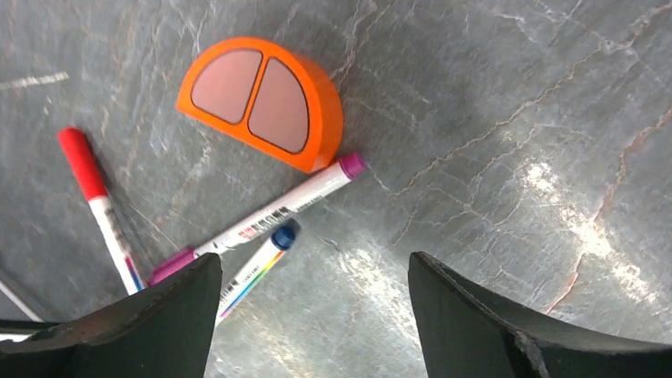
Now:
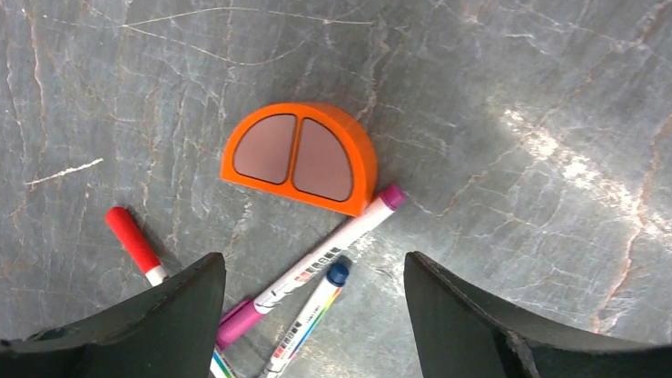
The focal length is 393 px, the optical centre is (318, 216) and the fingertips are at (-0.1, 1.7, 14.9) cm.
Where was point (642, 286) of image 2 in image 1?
[584, 303]
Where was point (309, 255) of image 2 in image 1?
[257, 212]
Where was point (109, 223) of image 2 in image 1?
[62, 143]
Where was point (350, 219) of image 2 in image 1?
[304, 179]
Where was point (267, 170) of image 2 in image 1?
[224, 107]
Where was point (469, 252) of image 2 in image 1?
[419, 237]
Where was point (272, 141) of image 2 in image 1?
[234, 76]
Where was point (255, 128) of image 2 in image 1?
[220, 60]
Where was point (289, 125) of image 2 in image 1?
[254, 62]
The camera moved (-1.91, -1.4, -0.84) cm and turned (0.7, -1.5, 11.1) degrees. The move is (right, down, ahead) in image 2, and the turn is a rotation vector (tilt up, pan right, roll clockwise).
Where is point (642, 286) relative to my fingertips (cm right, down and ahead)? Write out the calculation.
Match in image 1: (584, 303)
Lens distortion: small
With the camera's turn undone = (584, 303) rotated by (-0.7, 1.5, -11.1) degrees = (612, 255)
Disparity in y = 255 - 286 = -31 px
Pixels from centre = 255 - 216 = 39 px
Depth = (focal length * move down - pixels from centre * move ahead) / disparity = (393 * (-1.4) - 39 * (-0.84)) / (-31) = (-550.2 - (-32.76)) / (-31) = -517.44 / (-31) = 16.7 cm
Right of the camera = (x - centre x) * depth / focal length = (642 - 318) * 16.7 / 393 = 13.8 cm
Down from the camera = (y - centre y) * depth / focal length = (286 - 216) * 16.7 / 393 = 3.0 cm
Offset = (right, down, depth) - fingertips = (13.8, 3.0, 16.7) - (-0.1, 1.7, 14.9) = (13.9, 1.3, 1.8) cm
Between the fingers? no
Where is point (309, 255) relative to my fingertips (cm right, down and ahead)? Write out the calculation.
Match in image 1: (257, 212)
Lens distortion: small
With the camera's turn undone = (257, 212) rotated by (-0.7, 1.5, -11.1) degrees = (268, 228)
Disparity in x = 268 - 309 = -41 px
Pixels from centre = 268 - 318 = -50 px
Depth = (focal length * move right - pixels from centre * move ahead) / disparity = (393 * (-1.91) - (-50) * (-0.84)) / (-41) = (-750.63 - 42) / (-41) = -792.63 / (-41) = 19.3 cm
Right of the camera = (x - centre x) * depth / focal length = (309 - 318) * 19.3 / 393 = -0.4 cm
Down from the camera = (y - centre y) * depth / focal length = (255 - 216) * 19.3 / 393 = 1.9 cm
Offset = (right, down, depth) - fingertips = (-0.4, 1.9, 19.3) - (-0.1, 1.7, 14.9) = (-0.3, 0.2, 4.4) cm
Between the fingers? no
